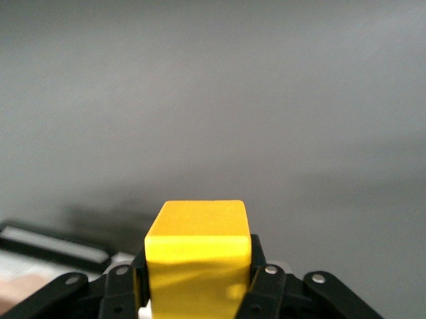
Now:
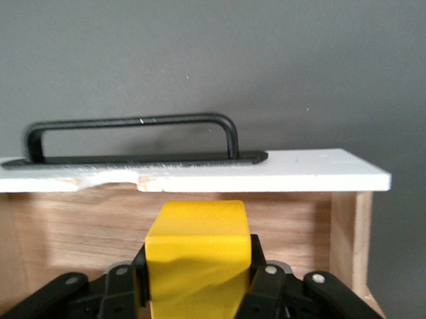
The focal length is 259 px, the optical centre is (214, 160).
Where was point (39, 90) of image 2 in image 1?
[12, 153]
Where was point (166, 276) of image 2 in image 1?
moved
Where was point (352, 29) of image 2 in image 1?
[229, 180]
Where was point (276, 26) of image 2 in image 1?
[182, 164]
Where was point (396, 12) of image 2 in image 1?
[256, 178]
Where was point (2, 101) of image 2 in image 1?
out of view
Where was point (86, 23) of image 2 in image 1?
[57, 122]
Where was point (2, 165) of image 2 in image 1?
out of view
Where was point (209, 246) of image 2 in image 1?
moved
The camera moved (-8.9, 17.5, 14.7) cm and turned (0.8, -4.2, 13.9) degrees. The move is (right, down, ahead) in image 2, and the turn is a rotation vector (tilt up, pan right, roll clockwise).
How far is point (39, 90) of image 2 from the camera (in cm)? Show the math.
In image 1: (12, 153)
Lens distortion: small
With the camera's turn undone = (12, 153) rotated by (-0.8, 4.2, -13.9) degrees = (45, 201)
Disparity in y = 201 − 90 = 111 px
Pixels from centre = 201 − 160 = 41 px
Depth = (focal length × move down − pixels from centre × move ahead) ÷ disparity = (259 × 17.5 − 41 × 14.7) ÷ 111 = (4532.5 − 602.7) ÷ 111 = 3929.8 ÷ 111 = 35.4 cm
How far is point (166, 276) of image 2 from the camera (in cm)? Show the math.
In image 1: it moved, so can't triangulate
Depth ≈ 12.4 cm
